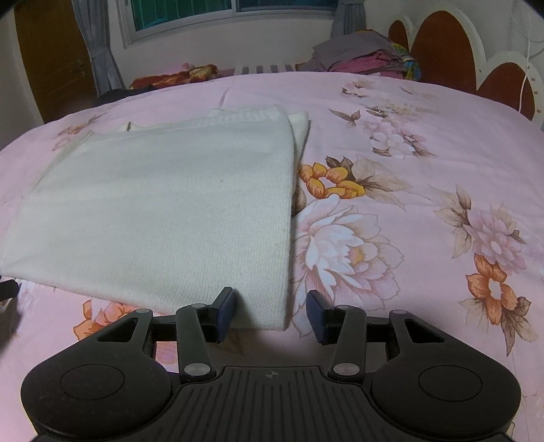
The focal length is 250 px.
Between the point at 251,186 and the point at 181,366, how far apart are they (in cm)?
17.3

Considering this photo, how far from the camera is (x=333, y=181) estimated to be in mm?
220

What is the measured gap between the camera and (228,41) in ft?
4.528

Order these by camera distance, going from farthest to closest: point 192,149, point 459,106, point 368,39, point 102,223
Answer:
point 368,39, point 459,106, point 192,149, point 102,223

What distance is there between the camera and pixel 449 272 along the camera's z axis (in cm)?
15.0

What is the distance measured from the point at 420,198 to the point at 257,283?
0.163m

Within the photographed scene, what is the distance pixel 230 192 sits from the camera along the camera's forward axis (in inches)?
8.25

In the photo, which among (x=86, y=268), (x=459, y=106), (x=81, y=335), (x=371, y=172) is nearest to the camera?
(x=81, y=335)

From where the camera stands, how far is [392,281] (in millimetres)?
150

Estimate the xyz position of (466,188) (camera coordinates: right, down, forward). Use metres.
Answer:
(0.207, -0.050, 0.209)

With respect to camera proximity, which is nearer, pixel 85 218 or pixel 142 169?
pixel 85 218

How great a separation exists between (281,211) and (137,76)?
202.9 cm

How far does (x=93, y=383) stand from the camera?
4.2 cm

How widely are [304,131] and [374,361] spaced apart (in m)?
0.250

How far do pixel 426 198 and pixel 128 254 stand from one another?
25.6cm

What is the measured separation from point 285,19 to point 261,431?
6.445 feet

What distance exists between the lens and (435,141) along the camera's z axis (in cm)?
27.1

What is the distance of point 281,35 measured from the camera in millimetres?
1360

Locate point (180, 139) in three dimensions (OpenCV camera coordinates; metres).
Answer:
(-0.112, -0.116, 0.279)

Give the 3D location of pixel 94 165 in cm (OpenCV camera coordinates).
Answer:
(-23.4, -9.1, 26.4)

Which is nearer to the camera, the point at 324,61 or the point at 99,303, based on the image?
the point at 99,303

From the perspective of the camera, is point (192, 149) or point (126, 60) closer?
point (192, 149)

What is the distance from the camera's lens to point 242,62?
1.498 m
